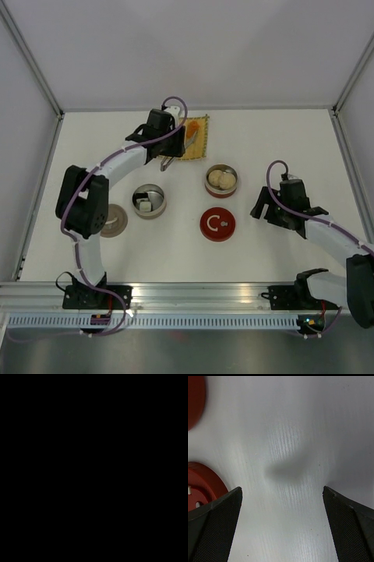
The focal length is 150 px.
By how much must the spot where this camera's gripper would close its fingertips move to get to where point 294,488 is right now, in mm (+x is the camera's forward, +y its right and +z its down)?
(15, 13, 0)

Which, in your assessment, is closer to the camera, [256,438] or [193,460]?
[256,438]

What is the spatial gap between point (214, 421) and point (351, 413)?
0.147m

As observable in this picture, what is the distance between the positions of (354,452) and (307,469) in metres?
0.046

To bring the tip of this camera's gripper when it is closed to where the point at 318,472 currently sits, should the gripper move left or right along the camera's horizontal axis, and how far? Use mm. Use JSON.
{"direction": "right", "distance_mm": 36}

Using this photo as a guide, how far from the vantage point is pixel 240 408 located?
16.1 cm

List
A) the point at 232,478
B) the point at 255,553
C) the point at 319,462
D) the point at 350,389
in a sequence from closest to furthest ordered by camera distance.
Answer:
the point at 350,389 < the point at 319,462 < the point at 232,478 < the point at 255,553

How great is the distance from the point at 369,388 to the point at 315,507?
0.385 ft

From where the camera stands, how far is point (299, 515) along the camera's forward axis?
0.171m

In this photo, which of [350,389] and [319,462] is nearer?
[350,389]

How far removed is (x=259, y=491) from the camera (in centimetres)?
18.3

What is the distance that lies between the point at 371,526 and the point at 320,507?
9.2 cm

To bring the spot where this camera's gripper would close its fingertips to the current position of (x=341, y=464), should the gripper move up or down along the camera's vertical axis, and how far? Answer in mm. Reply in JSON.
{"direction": "up", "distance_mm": 26}

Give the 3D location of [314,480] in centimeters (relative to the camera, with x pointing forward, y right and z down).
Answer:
(15.2, 3.3, 1.2)

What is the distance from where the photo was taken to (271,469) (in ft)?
0.550

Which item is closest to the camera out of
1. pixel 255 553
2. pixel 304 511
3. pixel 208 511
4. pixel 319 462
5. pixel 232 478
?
pixel 208 511

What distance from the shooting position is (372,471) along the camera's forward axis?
129 millimetres

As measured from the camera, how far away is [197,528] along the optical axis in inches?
2.91

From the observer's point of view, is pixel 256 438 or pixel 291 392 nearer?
pixel 291 392

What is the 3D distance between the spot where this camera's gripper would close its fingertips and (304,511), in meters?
0.040

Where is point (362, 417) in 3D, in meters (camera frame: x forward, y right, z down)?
(0.121, 0.066, -0.042)

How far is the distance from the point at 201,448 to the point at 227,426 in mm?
55

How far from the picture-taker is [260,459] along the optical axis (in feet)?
0.555

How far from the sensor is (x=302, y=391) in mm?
133

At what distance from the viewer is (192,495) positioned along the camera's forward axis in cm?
20.7

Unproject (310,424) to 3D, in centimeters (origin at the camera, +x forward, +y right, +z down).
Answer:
(13.8, 2.7, -4.1)
